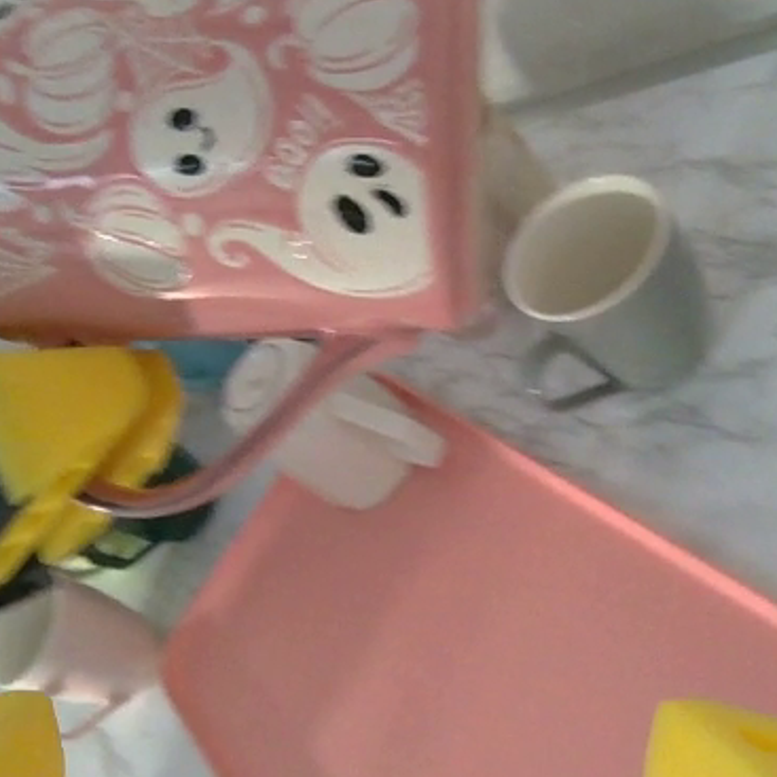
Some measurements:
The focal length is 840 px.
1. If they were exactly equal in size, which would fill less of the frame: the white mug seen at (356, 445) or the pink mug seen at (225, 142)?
the white mug
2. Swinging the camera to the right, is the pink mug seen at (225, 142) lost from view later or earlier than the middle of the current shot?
earlier
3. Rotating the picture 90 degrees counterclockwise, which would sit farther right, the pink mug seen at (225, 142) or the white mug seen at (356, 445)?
the white mug
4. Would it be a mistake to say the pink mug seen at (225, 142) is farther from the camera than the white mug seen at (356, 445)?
yes
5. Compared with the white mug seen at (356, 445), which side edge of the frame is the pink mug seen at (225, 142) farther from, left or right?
right
